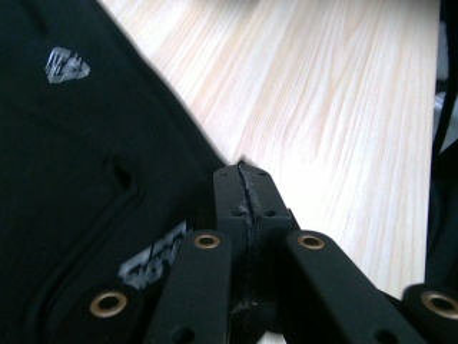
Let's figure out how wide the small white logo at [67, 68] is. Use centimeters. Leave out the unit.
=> 1.7
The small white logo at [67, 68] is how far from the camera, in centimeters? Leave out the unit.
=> 13.9
